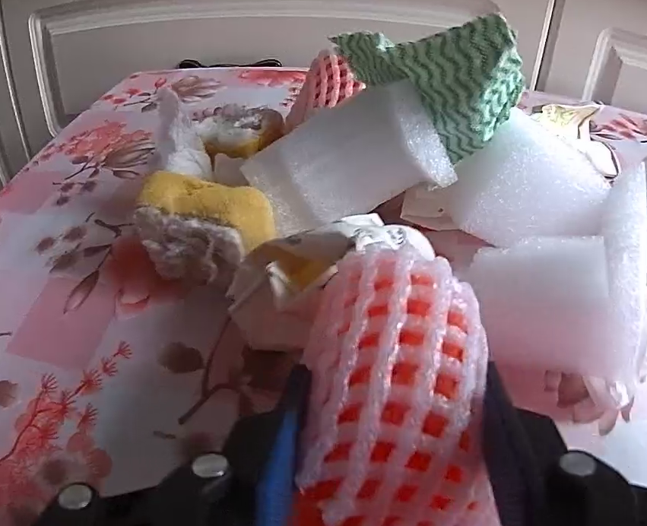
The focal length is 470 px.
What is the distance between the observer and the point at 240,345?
0.205 metres

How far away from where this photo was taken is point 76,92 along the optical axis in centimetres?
56.7

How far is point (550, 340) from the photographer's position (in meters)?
0.157

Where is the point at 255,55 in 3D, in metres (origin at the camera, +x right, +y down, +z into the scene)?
(-0.086, -0.242, 0.512)

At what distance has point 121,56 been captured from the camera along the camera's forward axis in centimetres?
52.6

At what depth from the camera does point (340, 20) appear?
0.471m

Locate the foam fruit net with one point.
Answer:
(397,371)

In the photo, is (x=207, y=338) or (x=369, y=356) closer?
(x=369, y=356)

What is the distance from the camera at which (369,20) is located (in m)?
0.467

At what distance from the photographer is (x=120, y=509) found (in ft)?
0.249

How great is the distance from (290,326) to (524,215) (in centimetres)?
12.1

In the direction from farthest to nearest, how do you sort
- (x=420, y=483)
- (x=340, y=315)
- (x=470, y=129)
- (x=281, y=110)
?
(x=281, y=110), (x=470, y=129), (x=340, y=315), (x=420, y=483)

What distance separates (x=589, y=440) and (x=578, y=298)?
0.222 feet

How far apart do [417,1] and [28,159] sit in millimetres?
632

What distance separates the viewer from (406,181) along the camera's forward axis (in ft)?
0.687

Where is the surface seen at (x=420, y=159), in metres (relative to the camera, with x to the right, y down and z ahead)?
(0.041, -0.045, 0.197)

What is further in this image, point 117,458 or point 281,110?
point 281,110

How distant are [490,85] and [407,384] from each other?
125 mm
